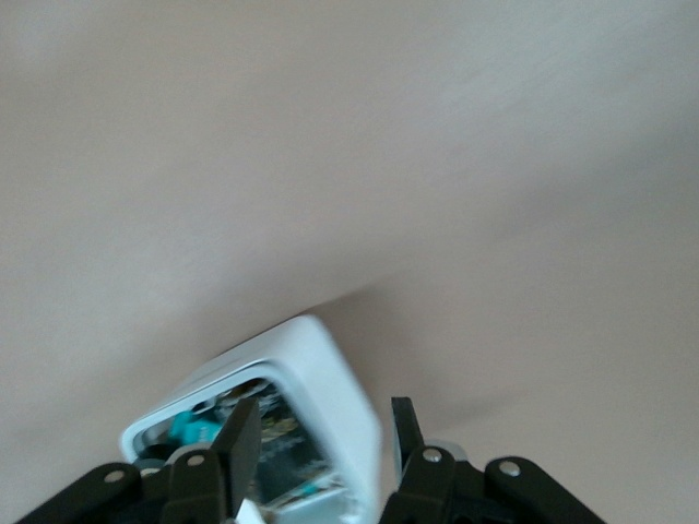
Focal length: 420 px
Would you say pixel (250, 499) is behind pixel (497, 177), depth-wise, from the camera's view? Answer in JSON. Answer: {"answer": false}
